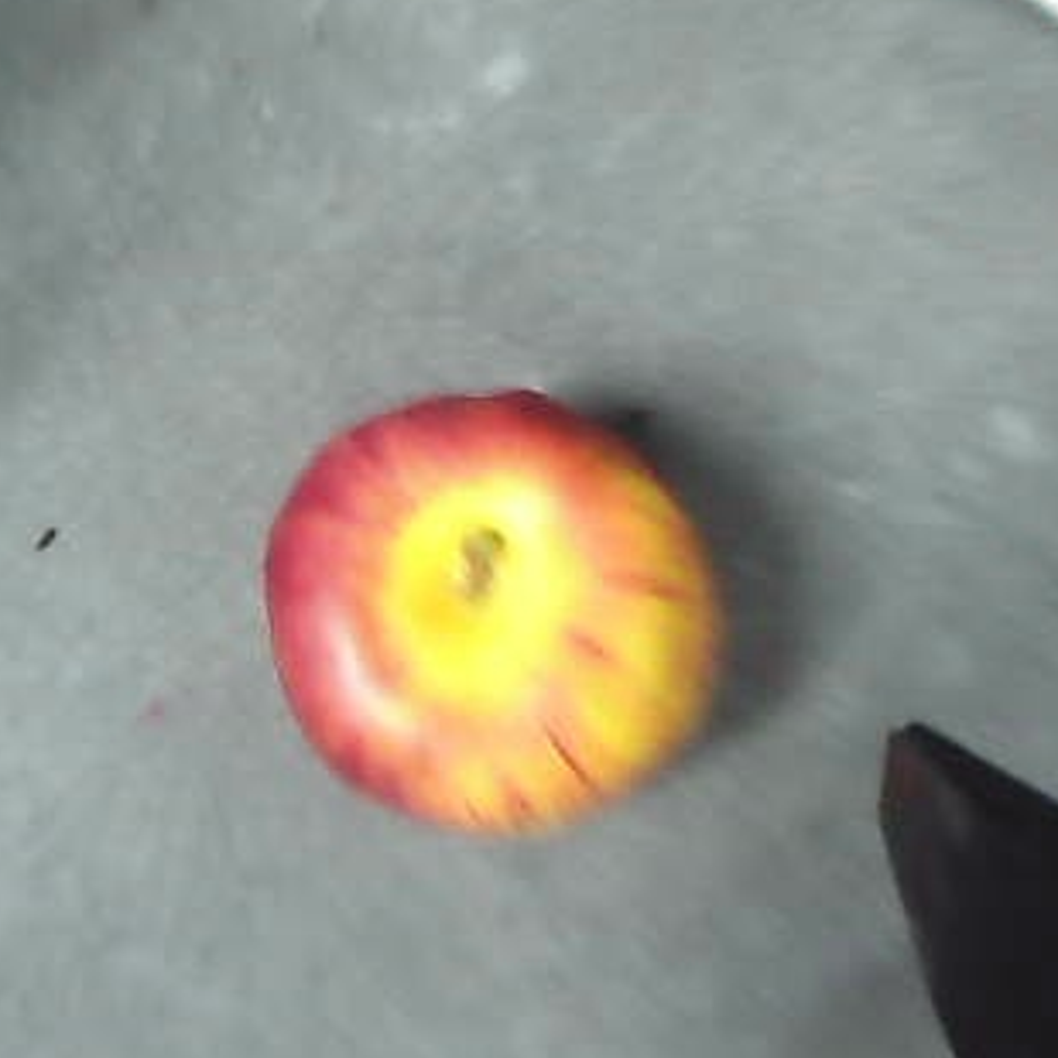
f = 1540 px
Q: is the apple near 491,607 over 0.053 metres wide
Write 1 for yes and 0 for no. Write "none" for anything that's not in the picture.
A: 1
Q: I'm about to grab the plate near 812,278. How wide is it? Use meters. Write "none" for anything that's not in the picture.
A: none
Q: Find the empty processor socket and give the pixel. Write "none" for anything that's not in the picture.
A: none
